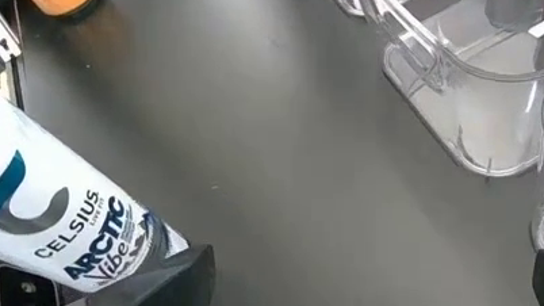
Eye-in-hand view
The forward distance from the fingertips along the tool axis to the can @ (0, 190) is 5.5 cm.
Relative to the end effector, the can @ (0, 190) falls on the left.
